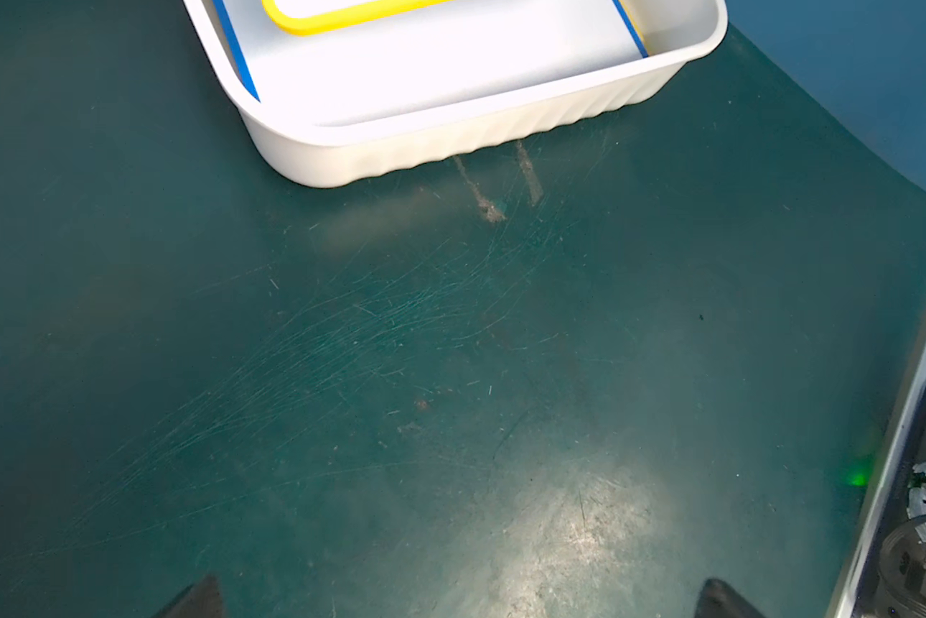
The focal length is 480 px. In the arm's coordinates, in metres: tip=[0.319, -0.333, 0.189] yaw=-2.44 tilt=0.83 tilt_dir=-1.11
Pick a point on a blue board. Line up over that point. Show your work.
Blue board: pixel (446, 58)
Where the gripper would land: (373, 526)
Offset right in the image ≈ 0.033 m
Offset up in the image ≈ 0.279 m
Image right, in the arm's axes = (cos(yaw), sin(yaw)) = (cos(-2.44), sin(-2.44)) = (-0.764, -0.645)
Image up, in the arm's axes = (-sin(yaw), cos(yaw)) = (0.645, -0.764)
Move = offset right × image right + offset up × image up = 0.033 × (-0.764, -0.645) + 0.279 × (0.645, -0.764) = (0.155, -0.234) m
Goal = tip + move = (0.319, -0.333) + (0.155, -0.234) = (0.474, -0.567) m
Distance to move = √(0.155² + (-0.234)²) = 0.281 m
Lined up before the move (within 0.02 m)? 0.281 ≥ 0.02, so no
